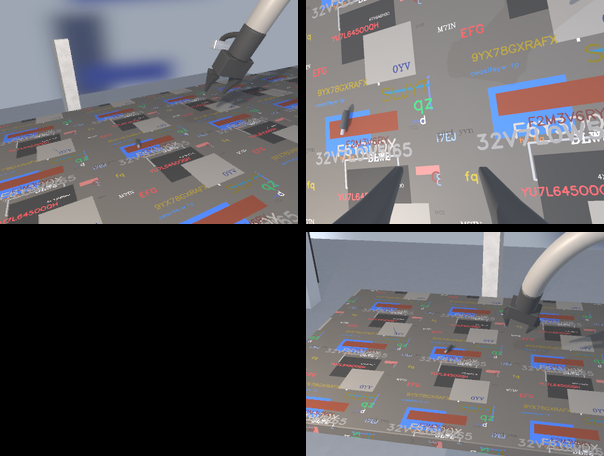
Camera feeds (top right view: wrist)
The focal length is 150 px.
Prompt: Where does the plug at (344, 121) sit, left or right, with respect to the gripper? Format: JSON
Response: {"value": "left"}

